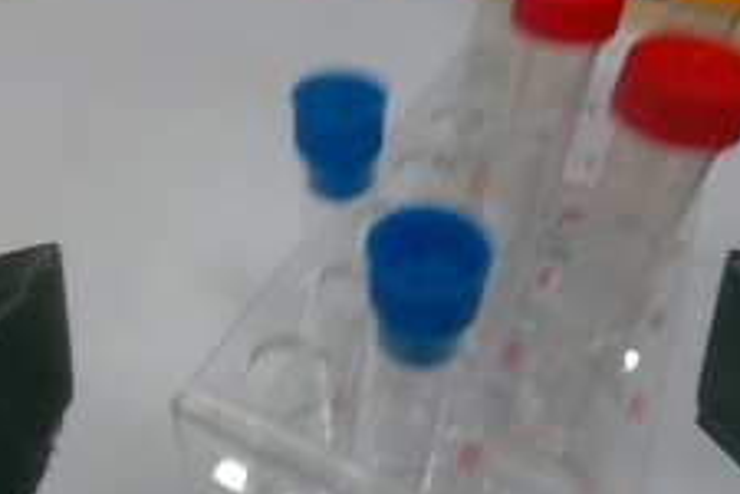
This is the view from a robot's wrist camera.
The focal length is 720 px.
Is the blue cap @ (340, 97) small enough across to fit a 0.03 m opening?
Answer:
yes
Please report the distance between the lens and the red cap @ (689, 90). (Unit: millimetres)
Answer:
104 mm or so.
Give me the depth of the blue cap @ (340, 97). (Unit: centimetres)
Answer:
Roughly 11.9 cm from the viewpoint.
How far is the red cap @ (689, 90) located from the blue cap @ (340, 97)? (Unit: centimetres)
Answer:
About 5.3 cm, straight-line.
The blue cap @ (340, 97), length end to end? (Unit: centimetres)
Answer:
That's around 2.2 cm.
